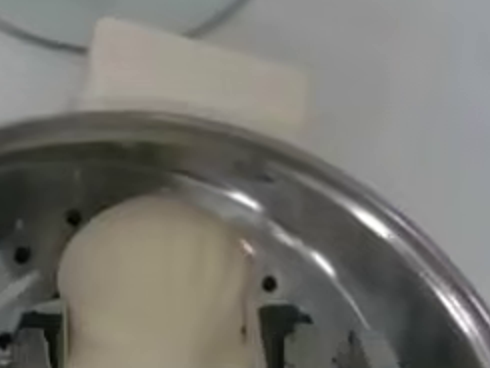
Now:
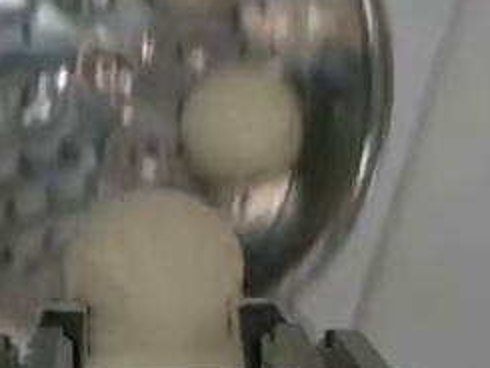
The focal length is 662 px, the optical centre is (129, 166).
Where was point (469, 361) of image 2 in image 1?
out of view
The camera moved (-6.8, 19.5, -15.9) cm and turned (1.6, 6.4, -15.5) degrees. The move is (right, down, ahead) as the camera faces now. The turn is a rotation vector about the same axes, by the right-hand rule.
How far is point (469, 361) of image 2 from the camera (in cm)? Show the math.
In image 1: out of view, so can't triangulate
Depth by eye ~ 58.5 cm
